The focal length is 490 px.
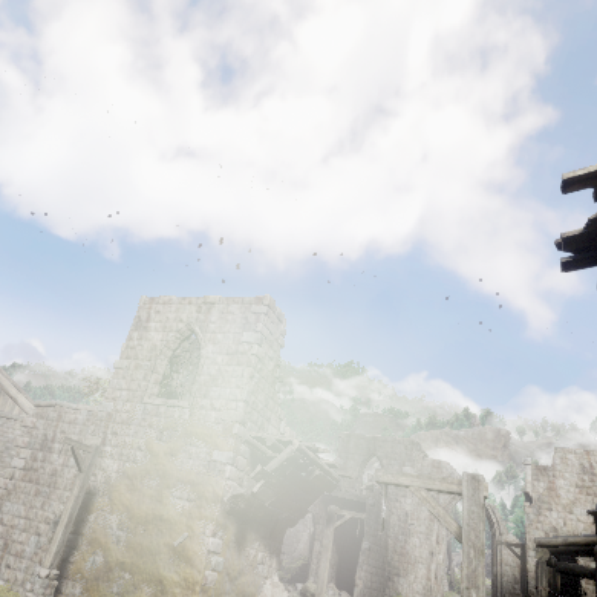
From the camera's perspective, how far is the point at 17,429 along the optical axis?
2518cm

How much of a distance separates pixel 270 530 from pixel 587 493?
951 inches

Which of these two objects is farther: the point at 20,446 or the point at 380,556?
the point at 380,556

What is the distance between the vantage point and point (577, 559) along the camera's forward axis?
1223 inches

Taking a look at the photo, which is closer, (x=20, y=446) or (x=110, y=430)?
(x=110, y=430)

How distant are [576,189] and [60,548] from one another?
636 inches

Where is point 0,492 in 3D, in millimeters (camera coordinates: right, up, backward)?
(-12211, -7921, -19265)

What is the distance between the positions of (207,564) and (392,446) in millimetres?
25926

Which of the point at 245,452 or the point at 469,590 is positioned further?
the point at 245,452

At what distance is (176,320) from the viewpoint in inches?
755

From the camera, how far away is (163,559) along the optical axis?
1454cm

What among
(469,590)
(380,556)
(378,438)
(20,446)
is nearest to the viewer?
(469,590)

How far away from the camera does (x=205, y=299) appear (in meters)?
19.2

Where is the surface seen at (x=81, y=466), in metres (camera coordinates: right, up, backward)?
(-6.83, -5.26, -14.95)

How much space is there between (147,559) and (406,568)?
80.4 feet

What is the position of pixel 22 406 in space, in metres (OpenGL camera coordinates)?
(-15.07, -5.89, -25.61)

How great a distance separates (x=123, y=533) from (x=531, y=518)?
27785mm

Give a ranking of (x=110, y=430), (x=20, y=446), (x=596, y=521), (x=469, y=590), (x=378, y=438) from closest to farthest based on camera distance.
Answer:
1. (x=469, y=590)
2. (x=596, y=521)
3. (x=110, y=430)
4. (x=20, y=446)
5. (x=378, y=438)

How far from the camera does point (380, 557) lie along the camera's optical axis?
32902 millimetres

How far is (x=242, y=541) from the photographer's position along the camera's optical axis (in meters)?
16.3

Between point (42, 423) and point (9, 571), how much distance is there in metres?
5.56

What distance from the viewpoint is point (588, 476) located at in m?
33.0

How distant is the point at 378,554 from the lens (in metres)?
32.7
